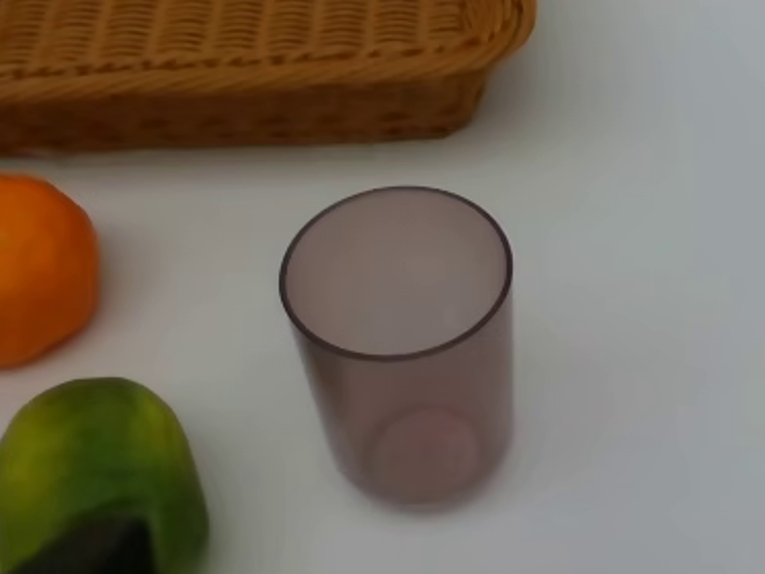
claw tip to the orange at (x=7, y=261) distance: 14.6 inches
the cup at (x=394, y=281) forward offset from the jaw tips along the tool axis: 10.8 inches
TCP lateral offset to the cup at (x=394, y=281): left: 2.4 inches
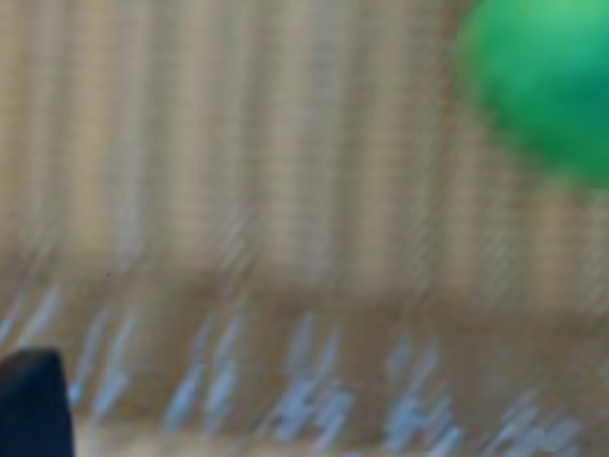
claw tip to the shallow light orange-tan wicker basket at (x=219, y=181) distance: 5.0 inches
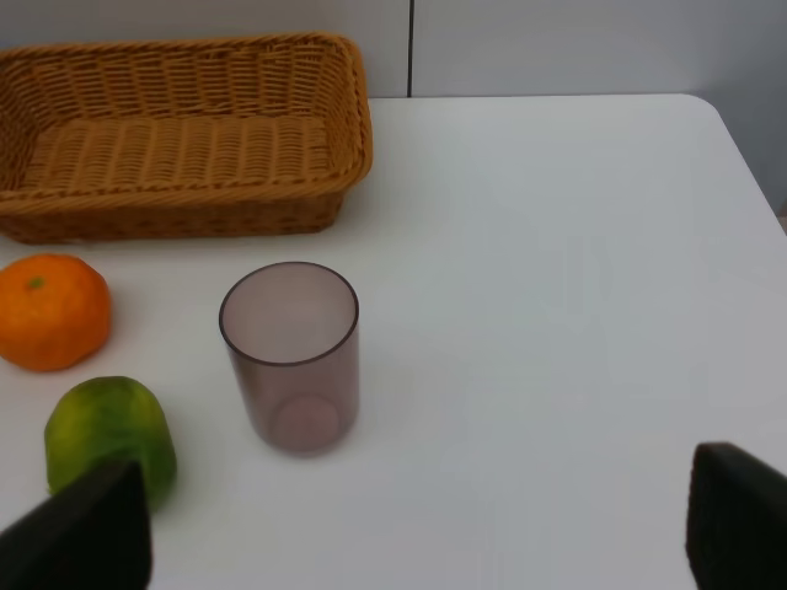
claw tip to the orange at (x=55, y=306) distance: 14.6 inches
